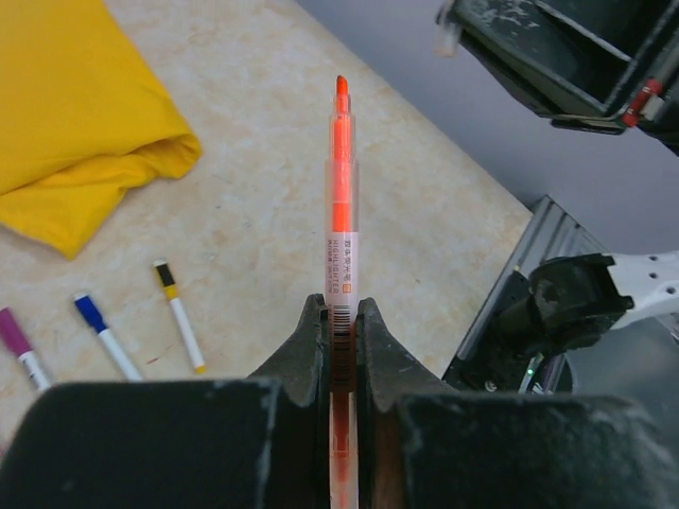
<question>Depth to point (241, 362), please. Give it in cm.</question>
<answer>37.8 centimeters</answer>
<question>Depth to the orange pen at (342, 180), please. Give it in cm.</question>
<answer>11.7 centimeters</answer>
<question>Depth to the table at (265, 212), please. Give it in cm.</question>
<answer>46.9 centimeters</answer>
<question>Depth to the yellow T-shirt at (74, 117), please. Give it in cm.</question>
<answer>36.2 centimeters</answer>
<question>Depth to point (280, 141), please. Give it in cm.</question>
<answer>53.1 centimeters</answer>
<question>Depth to point (588, 80), please. Give it in cm.</question>
<answer>17.9 centimeters</answer>
<question>Between point (416, 159) and the table at (265, 212), what's the distance, in cm?</question>
<answer>26.9 centimeters</answer>
<question>Is distance camera to point (306, 313) smaller than 20 centimeters? Return a boolean.</question>
<answer>True</answer>
